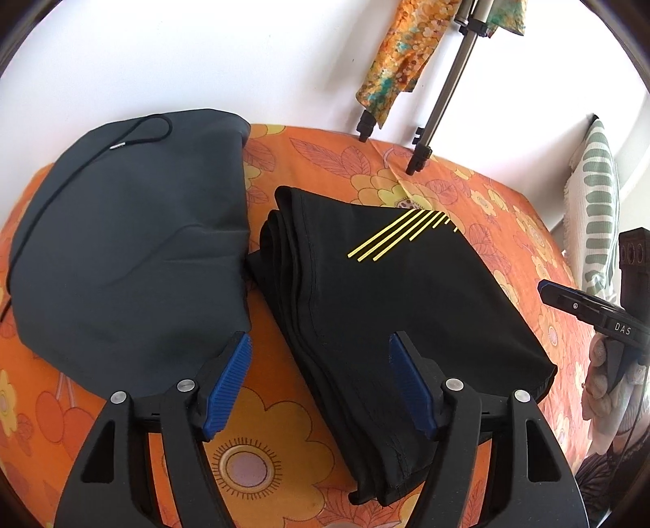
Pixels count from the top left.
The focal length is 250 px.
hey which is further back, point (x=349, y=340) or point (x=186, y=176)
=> point (x=186, y=176)
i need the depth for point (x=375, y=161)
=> approximately 327 mm
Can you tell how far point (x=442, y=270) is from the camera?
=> approximately 207 mm
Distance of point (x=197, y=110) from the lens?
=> approximately 221 mm
